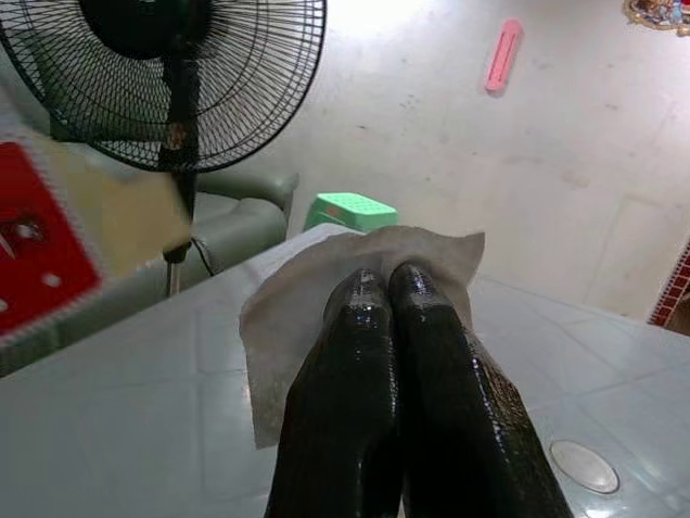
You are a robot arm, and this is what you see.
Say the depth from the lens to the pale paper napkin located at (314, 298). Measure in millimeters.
110 millimeters
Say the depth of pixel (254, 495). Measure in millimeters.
233 millimeters
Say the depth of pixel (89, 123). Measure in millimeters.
586 millimeters
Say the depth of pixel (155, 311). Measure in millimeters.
383 millimeters
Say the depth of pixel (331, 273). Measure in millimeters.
110 millimeters
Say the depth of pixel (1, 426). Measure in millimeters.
242 millimeters
